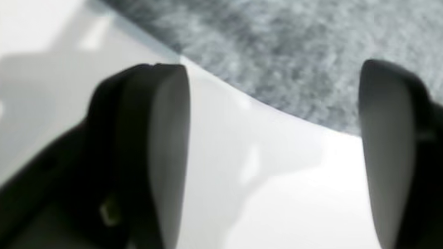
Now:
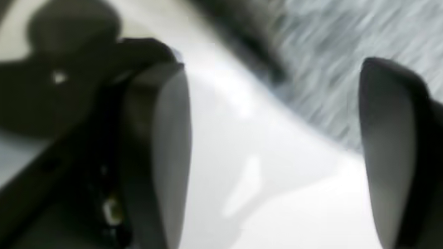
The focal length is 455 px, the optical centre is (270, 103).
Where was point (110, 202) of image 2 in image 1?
on the gripper
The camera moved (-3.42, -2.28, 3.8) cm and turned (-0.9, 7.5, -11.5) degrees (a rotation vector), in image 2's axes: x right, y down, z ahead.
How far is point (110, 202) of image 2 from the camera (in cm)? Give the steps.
Same point in image 1: it moves with the camera, so can't triangulate
Depth by eye ≈ 8.7 cm
